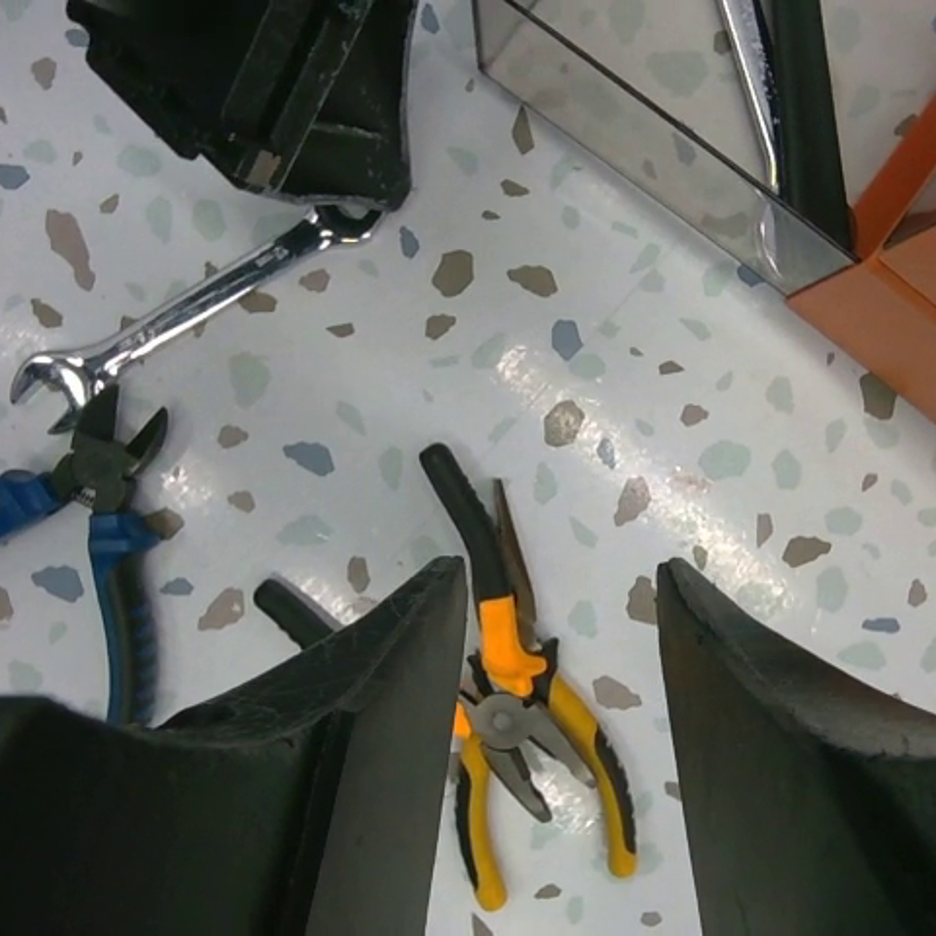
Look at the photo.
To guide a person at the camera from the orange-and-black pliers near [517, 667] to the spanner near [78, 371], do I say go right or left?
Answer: left
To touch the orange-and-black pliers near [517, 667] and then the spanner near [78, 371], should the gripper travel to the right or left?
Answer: left
